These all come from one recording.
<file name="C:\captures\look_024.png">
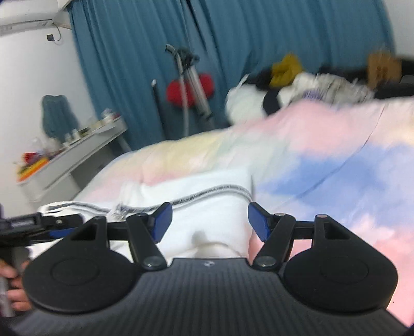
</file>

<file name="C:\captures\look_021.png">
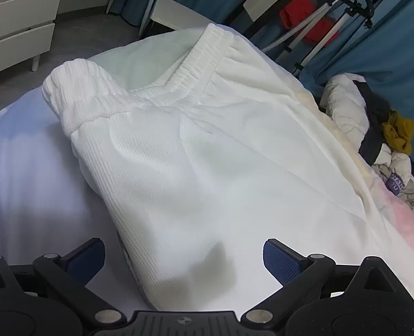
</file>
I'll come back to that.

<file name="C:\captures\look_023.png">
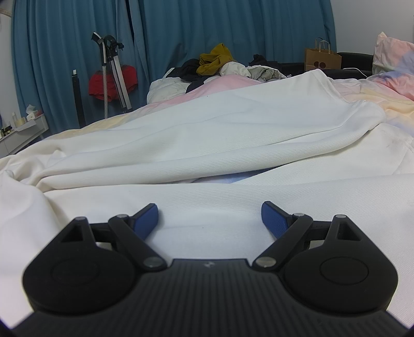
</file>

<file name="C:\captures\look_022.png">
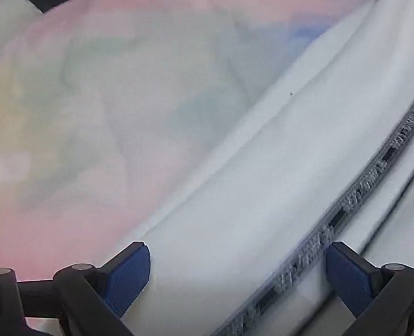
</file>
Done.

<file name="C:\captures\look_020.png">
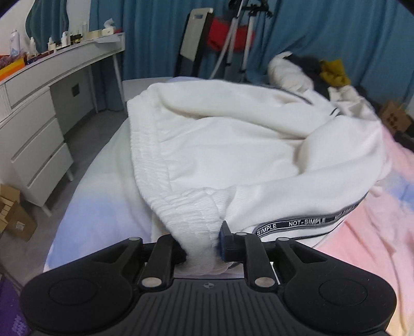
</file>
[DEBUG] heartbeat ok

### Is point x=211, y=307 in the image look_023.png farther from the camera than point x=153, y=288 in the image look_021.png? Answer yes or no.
No.

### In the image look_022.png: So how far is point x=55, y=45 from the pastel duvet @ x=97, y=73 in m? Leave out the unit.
0.08

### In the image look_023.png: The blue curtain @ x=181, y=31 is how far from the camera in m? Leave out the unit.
1.24

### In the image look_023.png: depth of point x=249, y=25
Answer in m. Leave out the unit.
1.25

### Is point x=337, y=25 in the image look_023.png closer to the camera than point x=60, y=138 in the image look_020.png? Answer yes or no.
No.

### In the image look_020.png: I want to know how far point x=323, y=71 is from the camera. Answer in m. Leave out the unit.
1.01

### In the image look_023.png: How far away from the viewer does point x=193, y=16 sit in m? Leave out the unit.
1.18

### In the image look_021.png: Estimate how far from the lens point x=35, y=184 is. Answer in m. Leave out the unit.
0.15

